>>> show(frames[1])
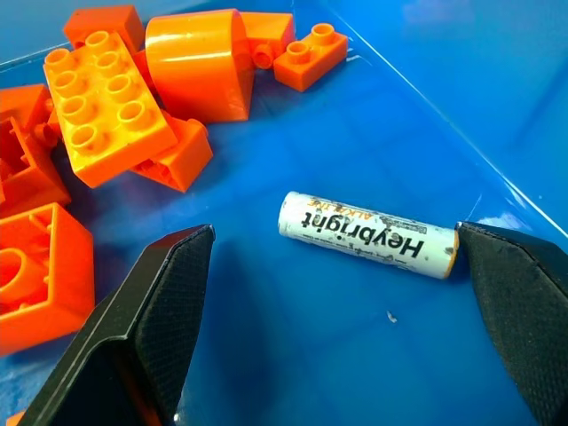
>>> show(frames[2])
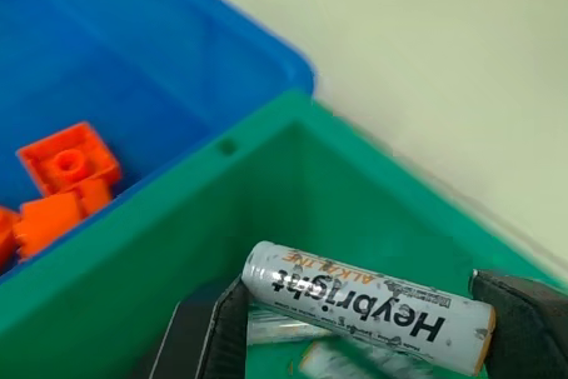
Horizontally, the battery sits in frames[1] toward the right.
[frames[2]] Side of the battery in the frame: right.
